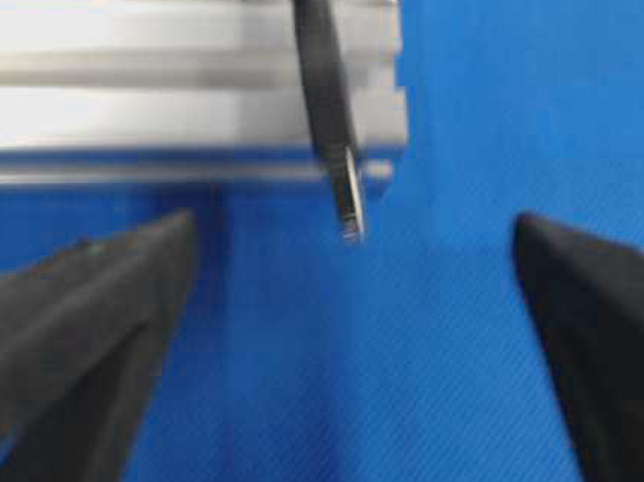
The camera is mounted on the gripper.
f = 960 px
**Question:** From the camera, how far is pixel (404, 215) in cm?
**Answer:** ~20.6 cm.

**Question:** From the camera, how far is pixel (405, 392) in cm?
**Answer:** ~19.6 cm.

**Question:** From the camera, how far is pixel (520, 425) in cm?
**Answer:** ~19.6 cm.

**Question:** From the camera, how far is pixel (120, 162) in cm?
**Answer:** ~18.6 cm.

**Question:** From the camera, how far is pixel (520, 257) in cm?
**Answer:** ~14.9 cm.

